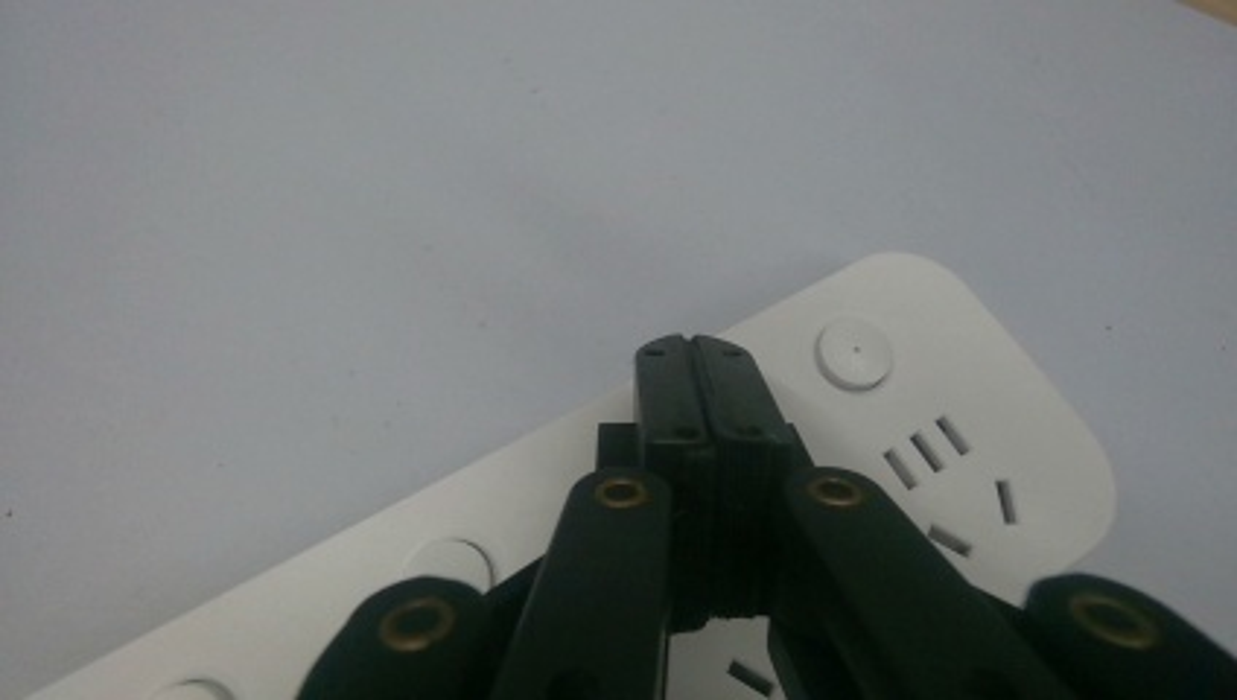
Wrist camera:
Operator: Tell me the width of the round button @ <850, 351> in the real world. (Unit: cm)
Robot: 1.5 centimetres
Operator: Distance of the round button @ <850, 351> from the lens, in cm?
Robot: 12.3 centimetres
